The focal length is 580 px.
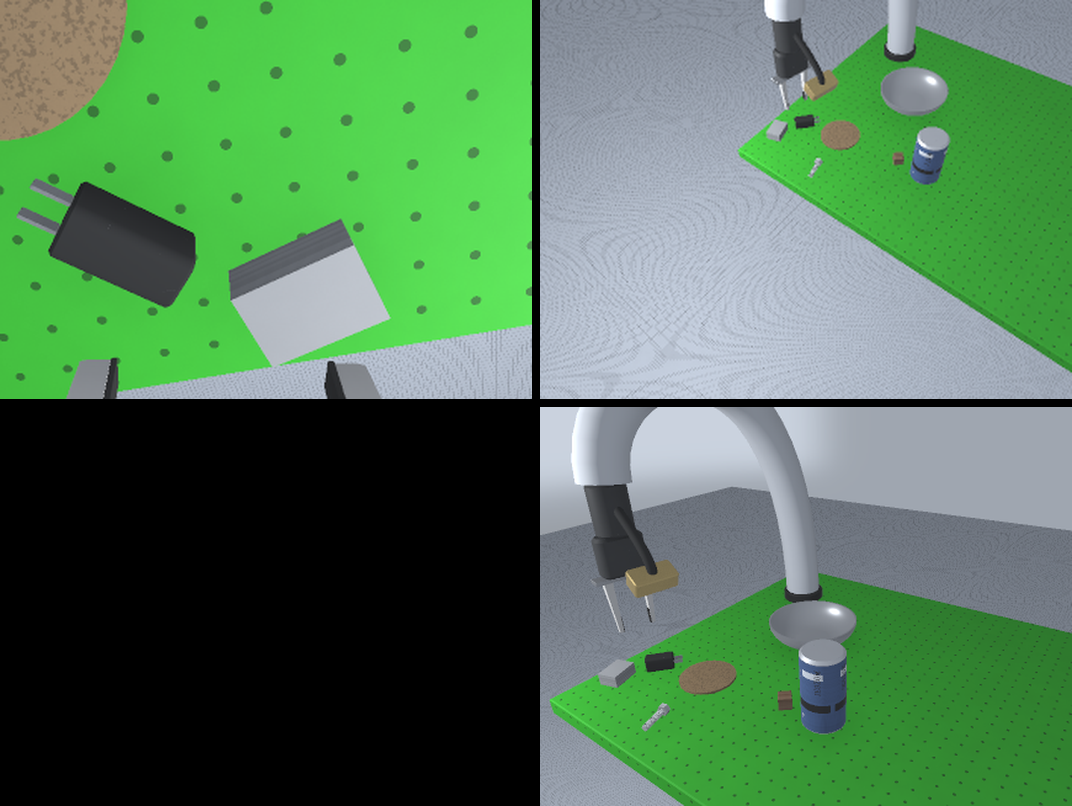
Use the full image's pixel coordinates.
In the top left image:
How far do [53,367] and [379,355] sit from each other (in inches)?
48.90

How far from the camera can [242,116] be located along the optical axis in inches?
8.13

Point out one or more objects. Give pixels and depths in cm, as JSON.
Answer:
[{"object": "plug", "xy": [117, 242], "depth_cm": 19.2}, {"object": "block", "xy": [306, 294], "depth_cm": 21.6}]

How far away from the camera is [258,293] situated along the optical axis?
21.3 centimetres

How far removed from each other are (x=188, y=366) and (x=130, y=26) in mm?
144

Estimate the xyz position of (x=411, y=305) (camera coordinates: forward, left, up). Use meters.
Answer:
(0.248, -0.059, -0.044)

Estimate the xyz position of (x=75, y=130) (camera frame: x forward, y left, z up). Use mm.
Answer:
(202, 68, 24)

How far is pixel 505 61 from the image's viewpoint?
209mm

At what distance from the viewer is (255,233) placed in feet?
0.743

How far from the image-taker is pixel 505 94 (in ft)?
0.701

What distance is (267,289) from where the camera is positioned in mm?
213

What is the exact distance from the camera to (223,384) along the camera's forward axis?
139.4 centimetres

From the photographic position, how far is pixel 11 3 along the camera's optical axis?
0.585 feet
